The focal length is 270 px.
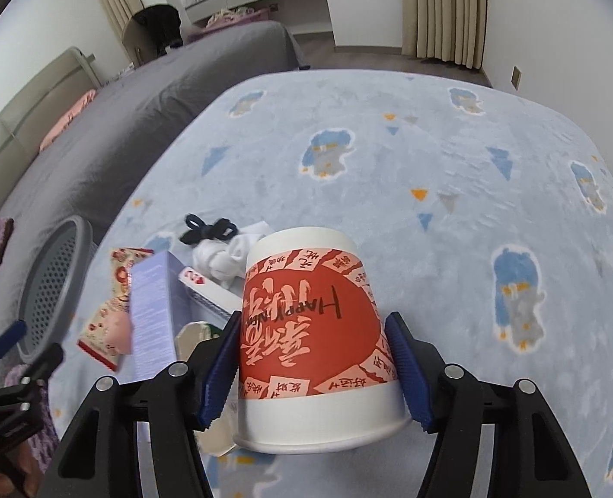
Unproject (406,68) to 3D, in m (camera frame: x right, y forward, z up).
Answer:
(0.598, 1.268, 1.113)

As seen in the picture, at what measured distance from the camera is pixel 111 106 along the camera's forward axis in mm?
690

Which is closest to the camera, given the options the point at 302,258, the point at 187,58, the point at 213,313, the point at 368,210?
the point at 302,258

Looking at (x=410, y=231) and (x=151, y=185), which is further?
(x=151, y=185)

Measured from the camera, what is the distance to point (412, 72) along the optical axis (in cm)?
123.0

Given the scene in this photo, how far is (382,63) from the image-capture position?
134.9 cm

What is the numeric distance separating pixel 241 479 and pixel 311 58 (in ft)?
7.044

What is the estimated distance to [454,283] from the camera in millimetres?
171

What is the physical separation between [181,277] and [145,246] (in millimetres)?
103

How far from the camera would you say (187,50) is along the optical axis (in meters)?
0.840

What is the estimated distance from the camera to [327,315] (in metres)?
0.089

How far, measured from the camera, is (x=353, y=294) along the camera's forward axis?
0.320 ft

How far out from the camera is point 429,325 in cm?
16.0

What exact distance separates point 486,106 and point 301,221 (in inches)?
12.84

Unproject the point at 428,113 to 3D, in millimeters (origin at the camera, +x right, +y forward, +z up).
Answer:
(154, 283, 176)

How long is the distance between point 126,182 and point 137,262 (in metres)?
0.439

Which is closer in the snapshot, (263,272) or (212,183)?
(263,272)

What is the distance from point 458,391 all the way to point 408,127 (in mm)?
290

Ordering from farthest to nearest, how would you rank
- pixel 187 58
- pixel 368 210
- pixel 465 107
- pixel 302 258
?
pixel 187 58, pixel 465 107, pixel 368 210, pixel 302 258

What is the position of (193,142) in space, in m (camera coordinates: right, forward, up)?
(-0.170, 0.350, 0.160)

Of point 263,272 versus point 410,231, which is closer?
point 263,272

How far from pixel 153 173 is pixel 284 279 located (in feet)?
1.123

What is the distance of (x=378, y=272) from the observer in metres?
0.188
